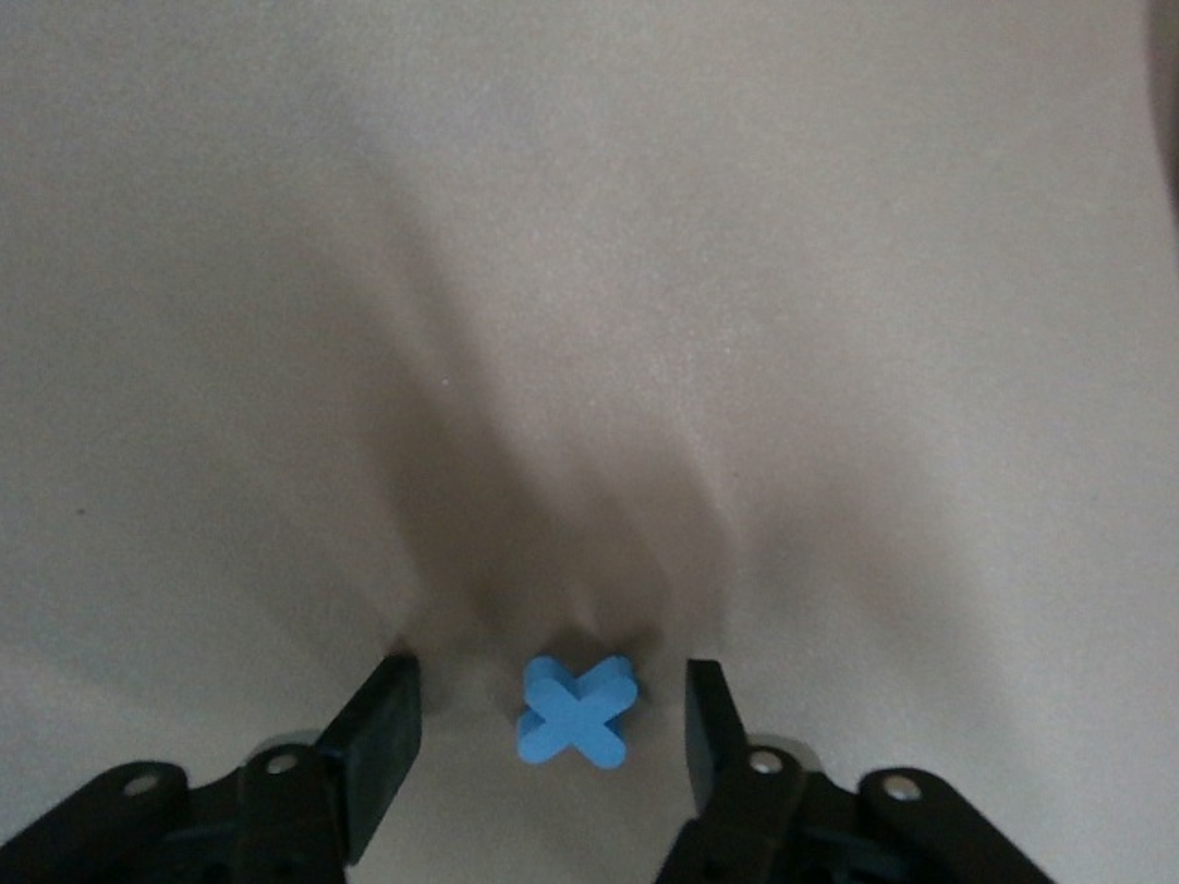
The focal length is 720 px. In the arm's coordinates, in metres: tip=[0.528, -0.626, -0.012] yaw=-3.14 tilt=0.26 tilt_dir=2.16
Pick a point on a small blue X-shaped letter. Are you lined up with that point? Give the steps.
Small blue X-shaped letter: at (577, 711)
Where the gripper would land: (550, 719)
Error right in the picture ≈ 0.005 m
Error up in the picture ≈ 0.010 m
Picture right, in the arm's axes = (cos(yaw), sin(yaw)) = (cos(-3.14), sin(-3.14)) = (-1.000, -0.002)
Picture up, in the arm's axes = (-sin(yaw), cos(yaw)) = (0.002, -1.000)
Move = error right * picture right + error up * picture up = 0.005 * (-1.000, -0.002) + 0.010 * (0.002, -1.000) = (-0.005, -0.010) m
Goal = tip + move = (0.528, -0.626) + (-0.005, -0.010) = (0.523, -0.636) m
Distance to move = sqrt((-0.005)^2 + (-0.010)^2) = 0.011 m
Lined up (within 0.02 m)? 0.011 < 0.02, so yes
